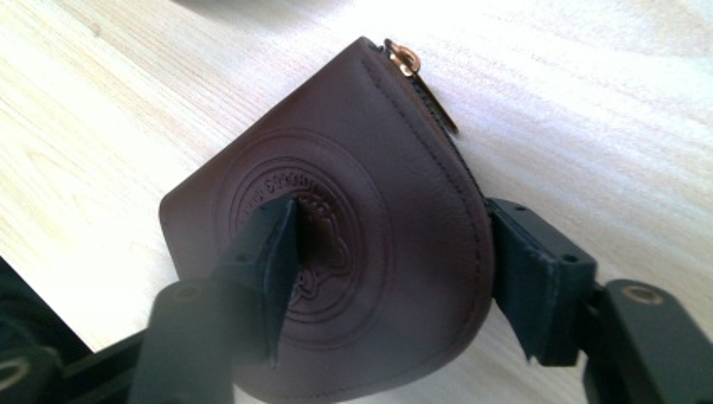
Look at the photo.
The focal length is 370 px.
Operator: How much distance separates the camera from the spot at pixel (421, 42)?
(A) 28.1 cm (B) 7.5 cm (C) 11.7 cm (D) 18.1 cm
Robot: (C) 11.7 cm
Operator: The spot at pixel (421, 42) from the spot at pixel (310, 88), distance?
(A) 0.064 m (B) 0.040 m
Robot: (B) 0.040 m
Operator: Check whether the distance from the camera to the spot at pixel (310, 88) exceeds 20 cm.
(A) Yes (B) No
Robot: (B) No
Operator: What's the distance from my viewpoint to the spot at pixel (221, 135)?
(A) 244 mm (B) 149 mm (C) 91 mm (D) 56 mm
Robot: (B) 149 mm
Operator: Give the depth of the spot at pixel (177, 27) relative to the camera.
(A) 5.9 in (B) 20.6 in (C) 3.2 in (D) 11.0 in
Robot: (A) 5.9 in
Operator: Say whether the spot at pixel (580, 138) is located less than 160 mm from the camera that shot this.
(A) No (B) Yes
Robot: (B) Yes
